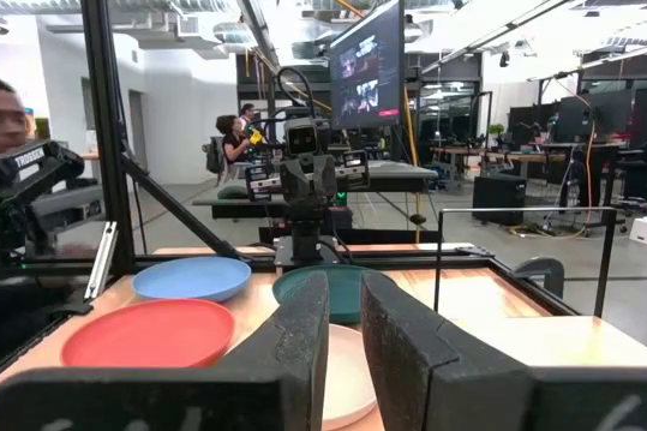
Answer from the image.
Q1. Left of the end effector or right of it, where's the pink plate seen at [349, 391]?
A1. Right

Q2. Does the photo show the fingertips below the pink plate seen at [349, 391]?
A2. No

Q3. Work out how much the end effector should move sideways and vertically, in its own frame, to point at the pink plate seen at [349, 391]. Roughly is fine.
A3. Right 3 cm, down 26 cm

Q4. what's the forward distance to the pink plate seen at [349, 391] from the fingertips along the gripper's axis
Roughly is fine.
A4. 22 cm

